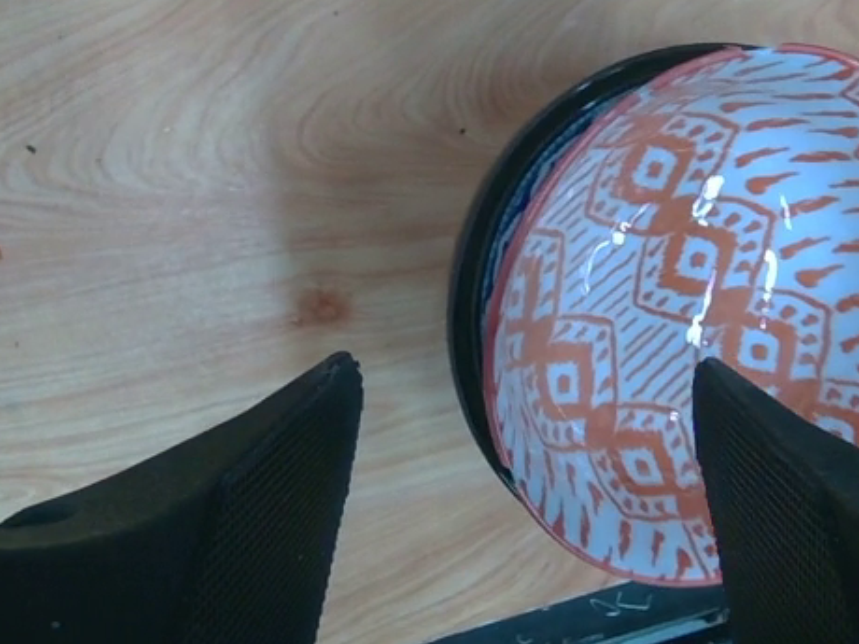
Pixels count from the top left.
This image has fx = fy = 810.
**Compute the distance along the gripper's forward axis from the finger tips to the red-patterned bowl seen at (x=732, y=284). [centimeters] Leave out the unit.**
5.5

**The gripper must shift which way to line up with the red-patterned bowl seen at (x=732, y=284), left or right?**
right

